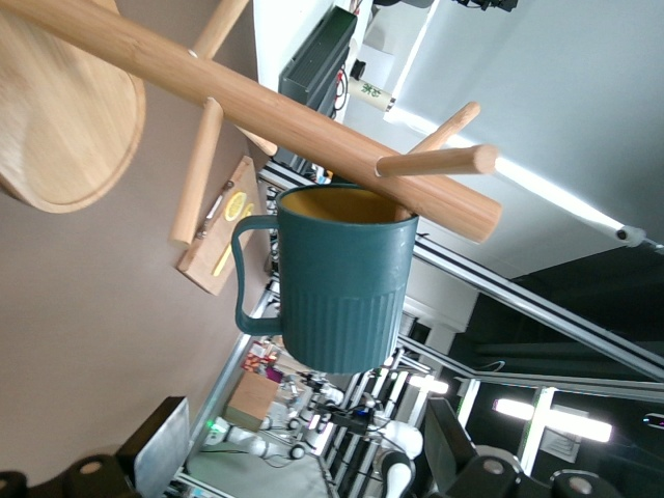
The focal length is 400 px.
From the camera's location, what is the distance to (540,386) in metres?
1.489

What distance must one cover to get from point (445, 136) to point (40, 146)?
27.3 centimetres

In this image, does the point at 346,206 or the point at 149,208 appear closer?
the point at 346,206

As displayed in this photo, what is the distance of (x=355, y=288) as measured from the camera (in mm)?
205

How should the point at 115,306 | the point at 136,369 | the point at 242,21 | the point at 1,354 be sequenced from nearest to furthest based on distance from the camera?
the point at 1,354, the point at 242,21, the point at 115,306, the point at 136,369

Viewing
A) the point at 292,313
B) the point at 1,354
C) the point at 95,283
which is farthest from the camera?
the point at 95,283

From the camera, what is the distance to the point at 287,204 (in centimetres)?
21.7

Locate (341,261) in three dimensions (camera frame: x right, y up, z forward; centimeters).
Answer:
(0.3, -0.4, 19.7)

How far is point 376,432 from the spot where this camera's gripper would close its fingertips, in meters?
1.219

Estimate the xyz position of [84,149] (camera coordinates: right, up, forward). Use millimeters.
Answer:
(-202, 83, 321)

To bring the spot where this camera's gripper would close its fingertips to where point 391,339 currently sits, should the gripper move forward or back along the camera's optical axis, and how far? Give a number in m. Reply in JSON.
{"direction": "forward", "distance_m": 0.076}

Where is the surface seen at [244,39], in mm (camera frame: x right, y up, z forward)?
(-117, 275, 515)

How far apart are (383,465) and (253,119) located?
1190mm

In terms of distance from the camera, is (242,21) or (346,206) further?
(242,21)

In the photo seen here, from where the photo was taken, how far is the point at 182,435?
0.144 m

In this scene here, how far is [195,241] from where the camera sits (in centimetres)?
68.8

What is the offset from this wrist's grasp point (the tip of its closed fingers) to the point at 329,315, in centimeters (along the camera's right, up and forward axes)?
(0.7, 2.9, 4.8)

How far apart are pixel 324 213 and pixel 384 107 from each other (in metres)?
1.523

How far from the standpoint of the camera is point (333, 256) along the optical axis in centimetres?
19.7

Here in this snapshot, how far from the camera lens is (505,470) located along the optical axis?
10.2 cm

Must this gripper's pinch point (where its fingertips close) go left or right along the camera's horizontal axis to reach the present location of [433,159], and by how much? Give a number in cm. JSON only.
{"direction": "right", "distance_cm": 4.7}

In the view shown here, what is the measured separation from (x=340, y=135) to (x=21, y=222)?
26.6 cm

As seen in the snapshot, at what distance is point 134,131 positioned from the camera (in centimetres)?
36.9

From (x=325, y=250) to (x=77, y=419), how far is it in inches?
23.08

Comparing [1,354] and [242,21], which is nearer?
[1,354]

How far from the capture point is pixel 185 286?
772 mm

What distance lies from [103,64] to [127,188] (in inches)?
5.96
